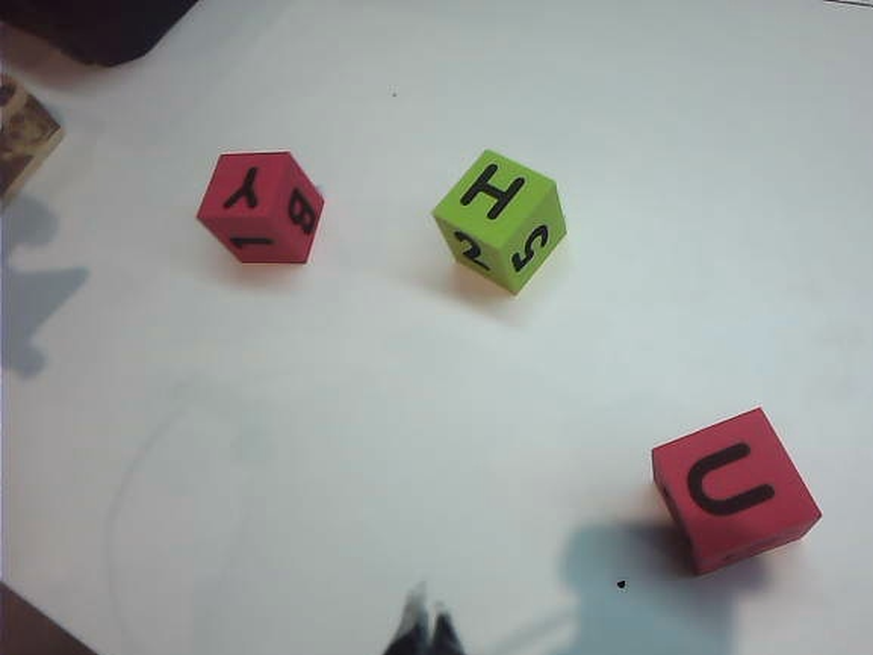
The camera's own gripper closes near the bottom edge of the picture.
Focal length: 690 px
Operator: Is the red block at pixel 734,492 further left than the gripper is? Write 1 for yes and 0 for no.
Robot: 0
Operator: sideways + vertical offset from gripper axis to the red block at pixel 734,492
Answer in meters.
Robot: right by 0.105 and down by 0.112
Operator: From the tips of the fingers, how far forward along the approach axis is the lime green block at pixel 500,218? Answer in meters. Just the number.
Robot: 0.293
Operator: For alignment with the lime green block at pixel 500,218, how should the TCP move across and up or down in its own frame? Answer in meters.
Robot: right by 0.007 and down by 0.046
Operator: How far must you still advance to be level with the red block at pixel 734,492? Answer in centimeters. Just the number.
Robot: 15.3
